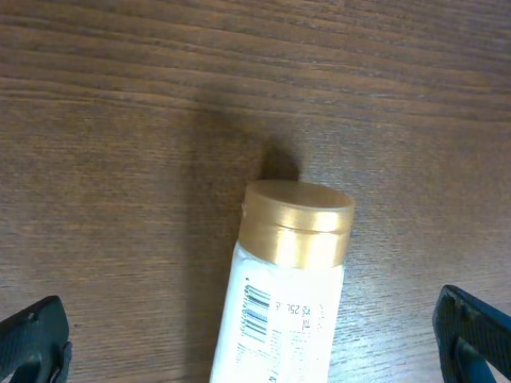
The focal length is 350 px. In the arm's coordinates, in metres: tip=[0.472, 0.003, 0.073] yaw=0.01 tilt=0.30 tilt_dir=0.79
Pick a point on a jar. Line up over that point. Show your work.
Jar: pixel (274, 349)
Where the gripper would land: (206, 220)
Gap right in the image ≈ 0.024 m
Gap up in the image ≈ -0.045 m
Image right, in the arm's axes = (cos(yaw), sin(yaw)) = (cos(0.01), sin(0.01)) = (1.000, 0.010)
Image up, in the arm's axes = (-sin(yaw), cos(yaw)) = (-0.010, 1.000)
Move = gap right × image right + gap up × image up = 0.024 × (1.000, 0.010) + (-0.045) × (-0.010, 1.000) = (0.024, -0.045) m
Target = tip + move = (0.472, 0.003) + (0.024, -0.045) = (0.496, -0.042) m
Distance to move = √(0.024² + (-0.045)²) = 0.051 m
Lined up already (within 0.02 m)? 0.051 ≥ 0.02, so no
